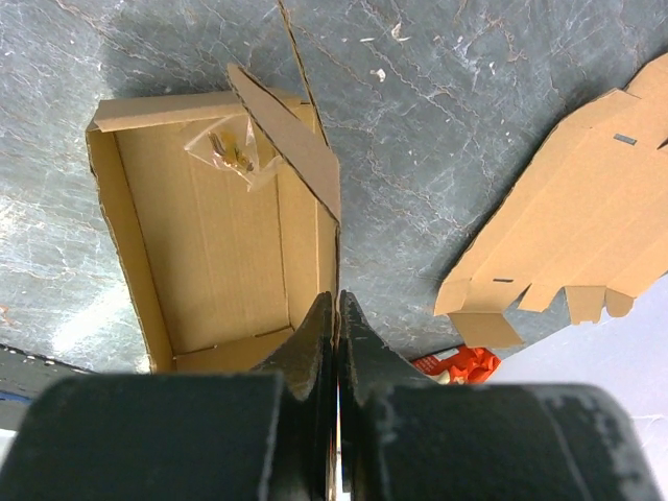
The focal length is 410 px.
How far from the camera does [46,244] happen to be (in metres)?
0.268

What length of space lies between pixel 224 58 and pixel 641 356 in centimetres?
62.3

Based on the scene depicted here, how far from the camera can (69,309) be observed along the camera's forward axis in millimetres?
312

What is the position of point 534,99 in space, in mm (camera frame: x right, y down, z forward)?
(139, -108, 290)

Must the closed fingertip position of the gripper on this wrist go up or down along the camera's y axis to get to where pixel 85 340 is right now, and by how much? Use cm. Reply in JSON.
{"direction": "down", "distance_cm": 5.6}

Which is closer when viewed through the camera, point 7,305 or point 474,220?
point 7,305

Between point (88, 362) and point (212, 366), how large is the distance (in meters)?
0.159

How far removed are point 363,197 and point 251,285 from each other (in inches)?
4.19

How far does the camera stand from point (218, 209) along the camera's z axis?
261 mm

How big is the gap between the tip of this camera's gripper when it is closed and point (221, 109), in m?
0.107

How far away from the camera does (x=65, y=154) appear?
0.757 feet

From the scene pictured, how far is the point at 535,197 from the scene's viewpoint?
364mm

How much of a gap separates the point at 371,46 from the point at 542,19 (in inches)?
4.34

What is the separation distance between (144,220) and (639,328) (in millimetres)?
633

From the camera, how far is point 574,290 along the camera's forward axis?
0.497 m

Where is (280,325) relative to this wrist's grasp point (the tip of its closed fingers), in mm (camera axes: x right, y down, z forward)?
(-44, 38, 168)

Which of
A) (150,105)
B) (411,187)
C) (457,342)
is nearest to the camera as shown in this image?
(150,105)

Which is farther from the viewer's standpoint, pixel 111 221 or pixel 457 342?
pixel 457 342

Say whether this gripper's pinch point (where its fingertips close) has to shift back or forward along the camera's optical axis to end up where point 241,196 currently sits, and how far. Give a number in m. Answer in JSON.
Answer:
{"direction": "forward", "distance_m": 0.113}

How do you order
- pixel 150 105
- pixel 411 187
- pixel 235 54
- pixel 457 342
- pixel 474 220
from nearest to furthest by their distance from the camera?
pixel 150 105 < pixel 235 54 < pixel 411 187 < pixel 474 220 < pixel 457 342

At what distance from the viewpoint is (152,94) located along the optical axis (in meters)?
0.221

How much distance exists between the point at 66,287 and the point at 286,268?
0.534ft

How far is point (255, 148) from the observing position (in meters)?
0.245

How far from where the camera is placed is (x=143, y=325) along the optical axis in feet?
0.759

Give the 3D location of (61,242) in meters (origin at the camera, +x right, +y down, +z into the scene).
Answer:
(-0.186, -0.006, 0.270)

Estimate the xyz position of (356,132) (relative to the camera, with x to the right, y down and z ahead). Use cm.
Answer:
(1.1, -7.9, 27.0)

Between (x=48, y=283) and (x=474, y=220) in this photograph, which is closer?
(x=48, y=283)
